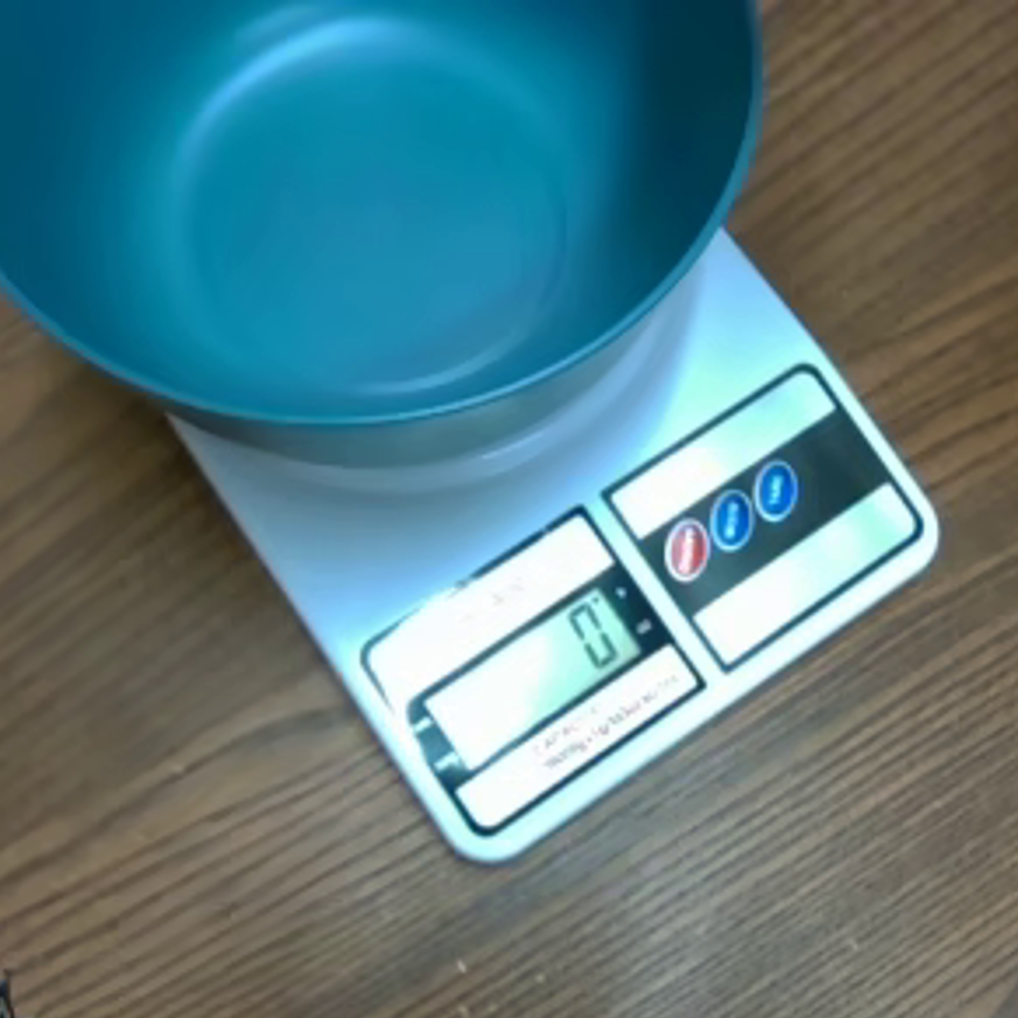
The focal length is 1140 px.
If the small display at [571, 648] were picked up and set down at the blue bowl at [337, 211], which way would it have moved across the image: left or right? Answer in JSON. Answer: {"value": "left"}
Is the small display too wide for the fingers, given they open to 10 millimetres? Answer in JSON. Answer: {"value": true}
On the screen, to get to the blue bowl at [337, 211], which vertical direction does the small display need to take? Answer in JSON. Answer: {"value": "up"}
